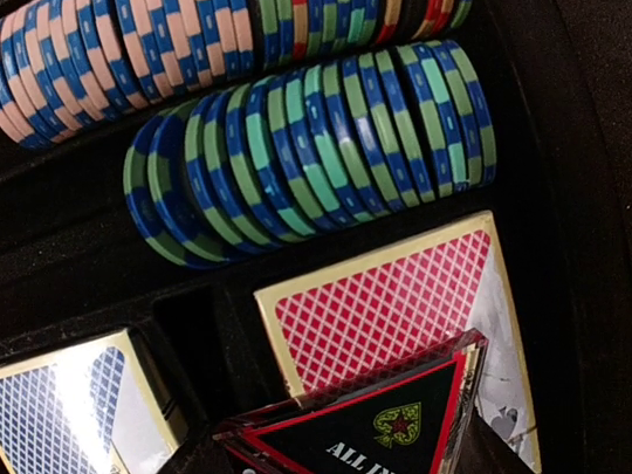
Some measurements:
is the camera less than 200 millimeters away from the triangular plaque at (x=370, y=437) Yes
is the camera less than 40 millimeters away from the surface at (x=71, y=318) No
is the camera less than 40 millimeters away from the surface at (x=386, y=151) No
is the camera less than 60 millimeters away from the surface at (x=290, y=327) No
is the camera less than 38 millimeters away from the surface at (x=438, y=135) No
